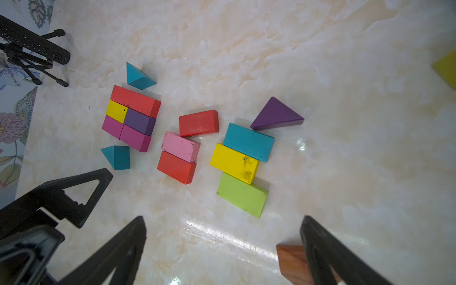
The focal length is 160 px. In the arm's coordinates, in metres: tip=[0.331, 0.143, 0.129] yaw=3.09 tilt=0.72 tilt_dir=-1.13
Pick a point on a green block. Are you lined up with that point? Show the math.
Green block: pixel (246, 196)
Going straight down, the gripper lands at: (257, 195)
Gap right in the picture ≈ -0.014 m
Gap up in the picture ≈ -0.002 m
Picture right, in the arm's axes = (cos(yaw), sin(yaw)) = (cos(3.09), sin(3.09)) = (-0.999, 0.052)
Picture up, in the arm's axes = (-sin(yaw), cos(yaw)) = (-0.052, -0.999)
Move = gap right · picture right + gap up · picture up = -0.014 · (-0.999, 0.052) + (-0.002) · (-0.052, -0.999) = (0.014, 0.001) m
Goal = tip + move = (0.331, 0.143) + (0.014, 0.001) = (0.345, 0.144) m
Distance to move = √(0.014² + 0.001²) = 0.014 m
Lined up (within 0.02 m)? 0.014 < 0.02, so yes
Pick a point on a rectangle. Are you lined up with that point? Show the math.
Rectangle: pixel (233, 162)
Going straight down, the gripper lands at: (257, 195)
Gap right in the picture ≈ -0.030 m
Gap up in the picture ≈ 0.037 m
Picture right, in the arm's axes = (cos(yaw), sin(yaw)) = (cos(3.09), sin(3.09)) = (-0.999, 0.052)
Picture up, in the arm's axes = (-sin(yaw), cos(yaw)) = (-0.052, -0.999)
Move = gap right · picture right + gap up · picture up = -0.030 · (-0.999, 0.052) + 0.037 · (-0.052, -0.999) = (0.028, -0.039) m
Goal = tip + move = (0.331, 0.143) + (0.028, -0.039) = (0.359, 0.104) m
Distance to move = √(0.028² + (-0.039)²) = 0.048 m
Lined up (within 0.02 m)? 0.048 ≥ 0.02, so no
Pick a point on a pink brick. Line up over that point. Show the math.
Pink brick: pixel (182, 147)
Going straight down, the gripper lands at: (257, 195)
Gap right in the picture ≈ -0.110 m
Gap up in the picture ≈ 0.057 m
Picture right, in the arm's axes = (cos(yaw), sin(yaw)) = (cos(3.09), sin(3.09)) = (-0.999, 0.052)
Picture up, in the arm's axes = (-sin(yaw), cos(yaw)) = (-0.052, -0.999)
Move = gap right · picture right + gap up · picture up = -0.110 · (-0.999, 0.052) + 0.057 · (-0.052, -0.999) = (0.107, -0.063) m
Goal = tip + move = (0.331, 0.143) + (0.107, -0.063) = (0.438, 0.080) m
Distance to move = √(0.107² + (-0.063)²) = 0.124 m
Lined up already (within 0.02 m)? 0.124 ≥ 0.02, so no
